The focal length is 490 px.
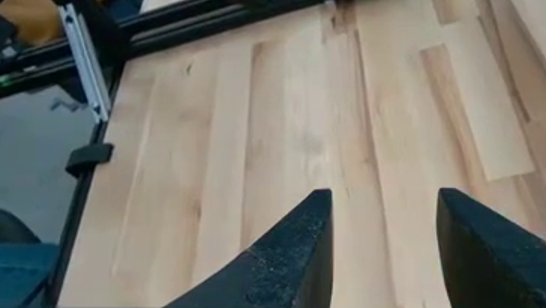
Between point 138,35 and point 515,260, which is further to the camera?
point 138,35

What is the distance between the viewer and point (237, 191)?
1.664ft

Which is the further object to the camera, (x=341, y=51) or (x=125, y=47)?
(x=125, y=47)

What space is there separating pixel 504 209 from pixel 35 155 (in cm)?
206.4

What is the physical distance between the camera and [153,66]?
68.3cm

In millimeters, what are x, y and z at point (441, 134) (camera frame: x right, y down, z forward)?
(161, -18, 446)

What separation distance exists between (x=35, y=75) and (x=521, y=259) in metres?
0.791

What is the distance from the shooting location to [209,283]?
6.8cm

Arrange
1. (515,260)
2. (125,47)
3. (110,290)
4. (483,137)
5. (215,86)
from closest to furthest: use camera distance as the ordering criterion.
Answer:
(515,260) < (483,137) < (110,290) < (215,86) < (125,47)

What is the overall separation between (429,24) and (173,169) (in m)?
0.330

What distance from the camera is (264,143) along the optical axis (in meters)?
0.529

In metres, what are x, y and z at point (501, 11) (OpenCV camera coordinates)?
(0.251, -0.156, 0.496)

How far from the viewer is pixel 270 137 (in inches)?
20.86

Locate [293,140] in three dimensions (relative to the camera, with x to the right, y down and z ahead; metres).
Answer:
(0.023, -0.015, 0.516)

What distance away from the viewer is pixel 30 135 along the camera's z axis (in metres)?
2.199

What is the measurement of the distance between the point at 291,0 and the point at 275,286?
60.0cm

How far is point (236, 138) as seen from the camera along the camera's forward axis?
1.799 ft

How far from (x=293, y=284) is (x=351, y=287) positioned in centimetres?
35.7

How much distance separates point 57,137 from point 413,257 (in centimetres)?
198.4

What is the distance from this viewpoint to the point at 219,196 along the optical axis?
0.513 m

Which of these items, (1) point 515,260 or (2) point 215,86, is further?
(2) point 215,86

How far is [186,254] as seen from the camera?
490mm

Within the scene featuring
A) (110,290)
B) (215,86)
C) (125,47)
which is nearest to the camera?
(110,290)
